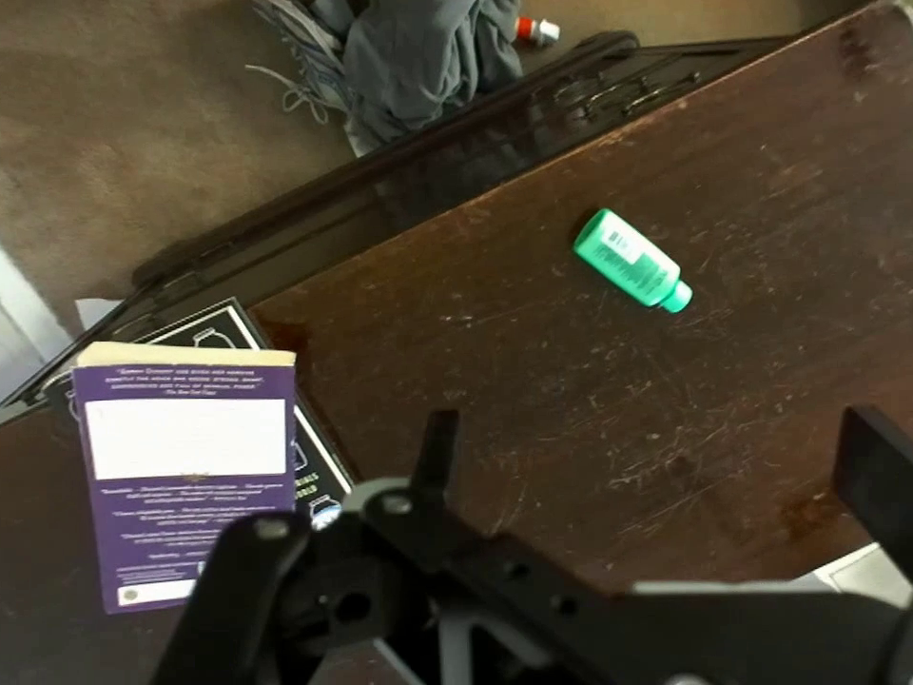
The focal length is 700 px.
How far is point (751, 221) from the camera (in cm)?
54.1
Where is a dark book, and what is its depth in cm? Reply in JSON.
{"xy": [314, 466], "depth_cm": 54.6}
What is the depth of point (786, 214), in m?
0.543
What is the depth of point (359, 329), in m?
0.526
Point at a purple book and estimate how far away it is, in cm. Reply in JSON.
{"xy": [158, 533], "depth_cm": 52.8}
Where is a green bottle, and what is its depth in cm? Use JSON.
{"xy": [628, 257], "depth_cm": 50.9}
